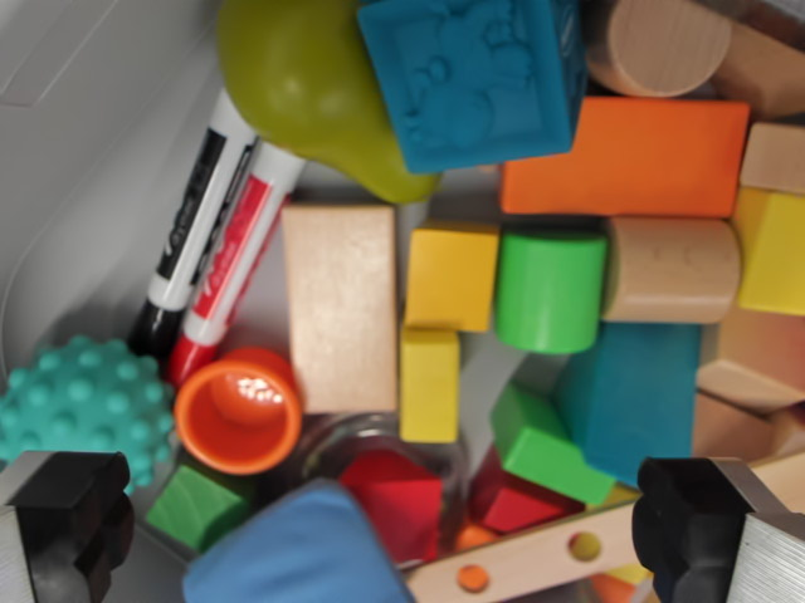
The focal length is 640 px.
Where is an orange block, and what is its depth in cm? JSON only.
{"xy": [647, 156], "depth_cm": 24.7}
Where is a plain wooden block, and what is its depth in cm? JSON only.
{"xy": [340, 245], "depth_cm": 25.7}
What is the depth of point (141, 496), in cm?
29.7
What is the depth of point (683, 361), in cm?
27.4
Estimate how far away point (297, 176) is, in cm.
26.1
